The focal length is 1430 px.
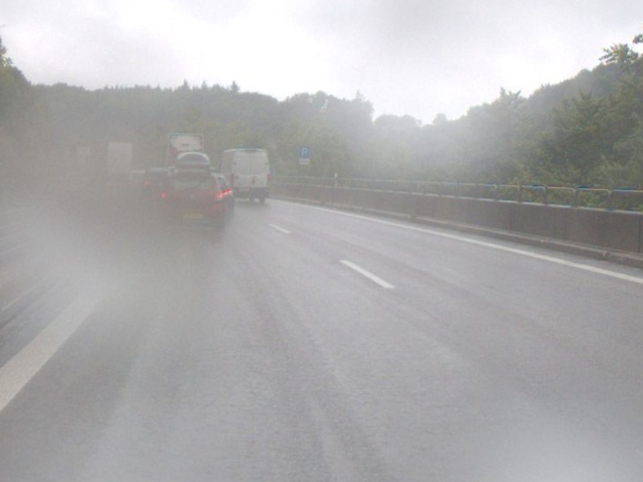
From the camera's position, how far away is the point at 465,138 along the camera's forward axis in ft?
243

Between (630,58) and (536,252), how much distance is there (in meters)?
25.8

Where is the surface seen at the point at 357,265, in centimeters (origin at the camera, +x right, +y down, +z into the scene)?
(61, 38, 2431)

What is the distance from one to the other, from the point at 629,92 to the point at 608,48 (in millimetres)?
1787

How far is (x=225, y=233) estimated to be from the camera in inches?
1380

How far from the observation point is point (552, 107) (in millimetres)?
57493

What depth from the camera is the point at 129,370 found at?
11.1 m

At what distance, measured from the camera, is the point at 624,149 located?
1788 inches

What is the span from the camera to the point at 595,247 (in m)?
27.4

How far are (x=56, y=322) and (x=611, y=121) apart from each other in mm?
40326

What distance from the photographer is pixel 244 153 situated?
69.1 meters

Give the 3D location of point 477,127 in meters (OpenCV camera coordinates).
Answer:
(8.07, -5.59, 73.72)

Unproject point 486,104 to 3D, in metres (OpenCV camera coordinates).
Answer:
(8.51, -6.75, 73.77)

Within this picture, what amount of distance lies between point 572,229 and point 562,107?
85.6 feet

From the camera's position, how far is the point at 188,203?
34.9 metres

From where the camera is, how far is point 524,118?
7457cm
